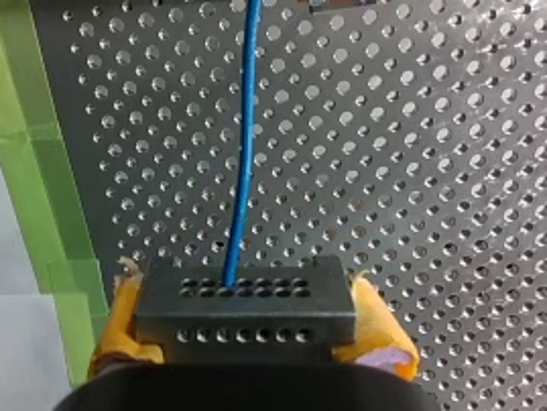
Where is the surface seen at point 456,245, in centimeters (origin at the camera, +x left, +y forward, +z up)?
(-12.6, 43.2, -2.7)

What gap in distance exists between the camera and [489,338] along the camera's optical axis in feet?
1.488

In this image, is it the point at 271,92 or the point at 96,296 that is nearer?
the point at 271,92

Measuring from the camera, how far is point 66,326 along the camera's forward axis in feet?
1.536

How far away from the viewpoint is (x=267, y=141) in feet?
1.354

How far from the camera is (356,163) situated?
415 mm

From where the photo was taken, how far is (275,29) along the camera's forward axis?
0.390 m

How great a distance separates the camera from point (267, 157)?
0.416 m

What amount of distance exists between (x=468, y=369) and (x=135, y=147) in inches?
11.51

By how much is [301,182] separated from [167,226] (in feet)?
0.334

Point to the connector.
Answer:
(245, 308)

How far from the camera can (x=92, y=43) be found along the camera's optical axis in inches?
15.64

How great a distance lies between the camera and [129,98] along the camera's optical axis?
0.408 m

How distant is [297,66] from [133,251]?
0.178m

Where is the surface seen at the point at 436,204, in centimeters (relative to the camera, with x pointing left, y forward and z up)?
(-11.0, 42.3, 0.1)

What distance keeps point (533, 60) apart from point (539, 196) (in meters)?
0.089

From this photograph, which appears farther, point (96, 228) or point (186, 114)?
point (96, 228)

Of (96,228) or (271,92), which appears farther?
(96,228)
